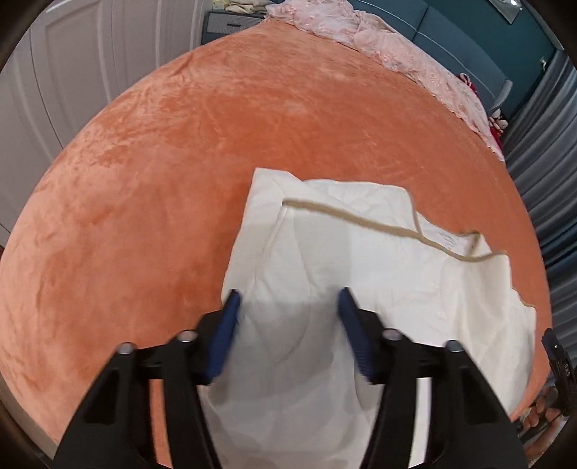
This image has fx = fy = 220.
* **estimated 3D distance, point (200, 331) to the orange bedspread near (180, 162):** 20.0 centimetres
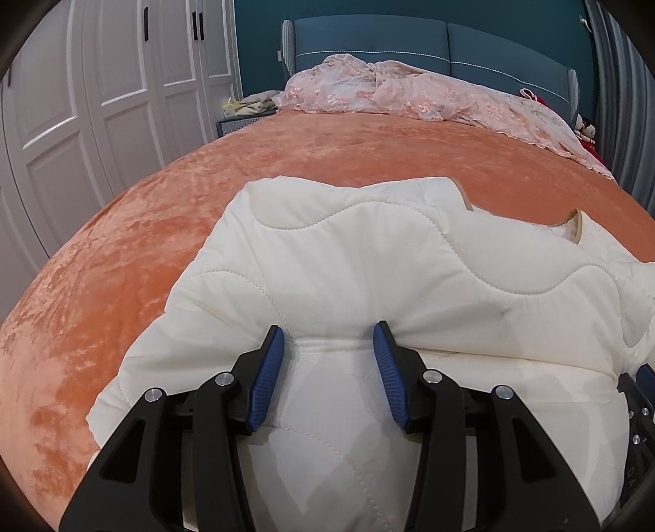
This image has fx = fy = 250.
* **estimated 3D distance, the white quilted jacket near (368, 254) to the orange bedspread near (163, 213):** 27.0 centimetres
